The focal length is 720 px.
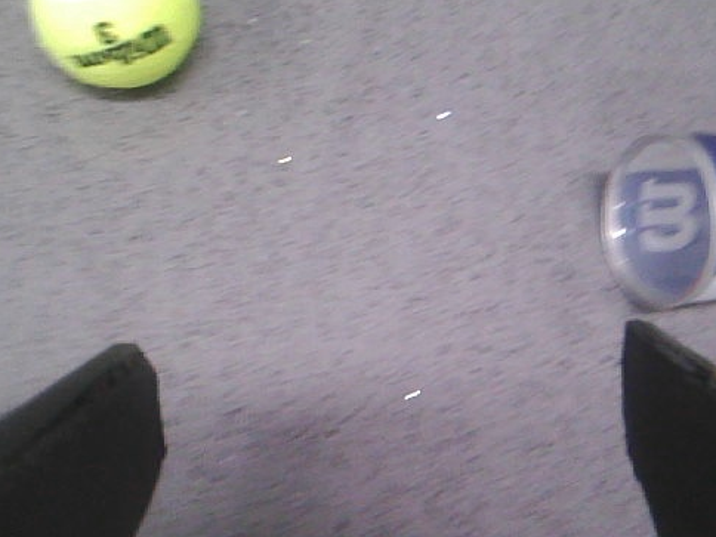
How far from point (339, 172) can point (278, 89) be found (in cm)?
5.5

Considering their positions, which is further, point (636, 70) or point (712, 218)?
point (636, 70)

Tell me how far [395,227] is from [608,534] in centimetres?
15.4

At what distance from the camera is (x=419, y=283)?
0.323m

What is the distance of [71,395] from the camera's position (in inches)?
3.52

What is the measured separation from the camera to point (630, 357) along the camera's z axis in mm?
109

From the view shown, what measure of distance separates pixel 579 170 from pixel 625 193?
25 mm

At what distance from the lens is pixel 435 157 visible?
13.96 inches

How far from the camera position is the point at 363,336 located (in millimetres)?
308

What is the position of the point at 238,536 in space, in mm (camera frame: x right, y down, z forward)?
(-42, 95, 269)

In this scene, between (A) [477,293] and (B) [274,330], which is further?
(A) [477,293]

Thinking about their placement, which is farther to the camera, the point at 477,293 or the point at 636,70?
the point at 636,70

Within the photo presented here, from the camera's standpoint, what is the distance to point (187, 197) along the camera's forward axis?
0.323 m

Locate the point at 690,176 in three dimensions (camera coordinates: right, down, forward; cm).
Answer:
(14.3, -3.9, 30.7)

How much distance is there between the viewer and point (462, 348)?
313 mm

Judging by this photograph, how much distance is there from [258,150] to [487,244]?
0.382 feet

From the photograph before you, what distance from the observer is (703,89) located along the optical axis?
0.405 metres

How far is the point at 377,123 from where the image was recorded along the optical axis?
14.08 inches

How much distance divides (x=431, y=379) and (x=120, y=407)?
218mm

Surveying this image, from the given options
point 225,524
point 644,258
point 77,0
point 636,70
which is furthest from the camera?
point 636,70

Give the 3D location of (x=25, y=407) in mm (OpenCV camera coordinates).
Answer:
(-38, 16, 87)

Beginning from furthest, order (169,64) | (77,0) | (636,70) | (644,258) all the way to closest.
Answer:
(636,70) → (644,258) → (169,64) → (77,0)

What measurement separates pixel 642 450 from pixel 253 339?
212 millimetres
